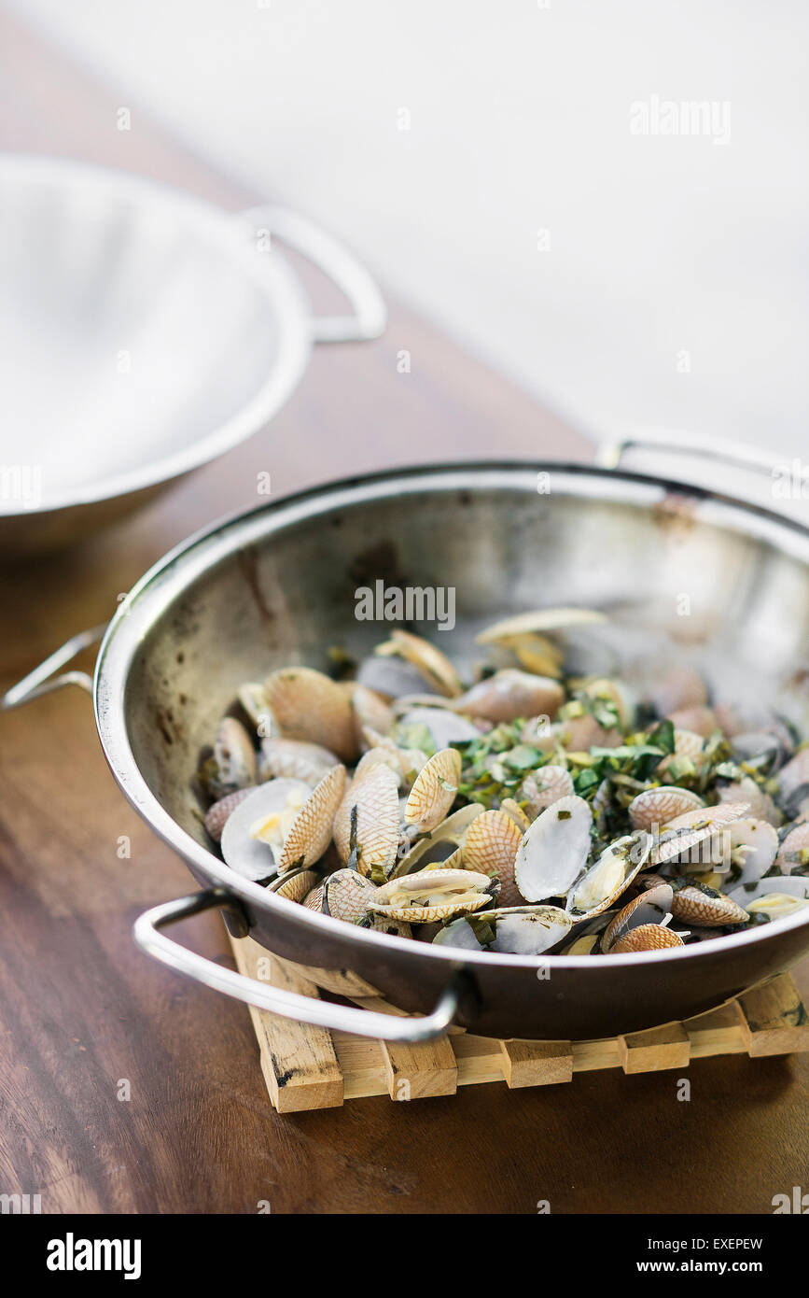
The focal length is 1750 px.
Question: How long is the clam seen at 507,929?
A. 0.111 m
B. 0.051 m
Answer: B

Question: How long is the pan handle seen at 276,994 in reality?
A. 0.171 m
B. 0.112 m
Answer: B

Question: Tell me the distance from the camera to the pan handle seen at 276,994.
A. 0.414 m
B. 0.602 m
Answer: B

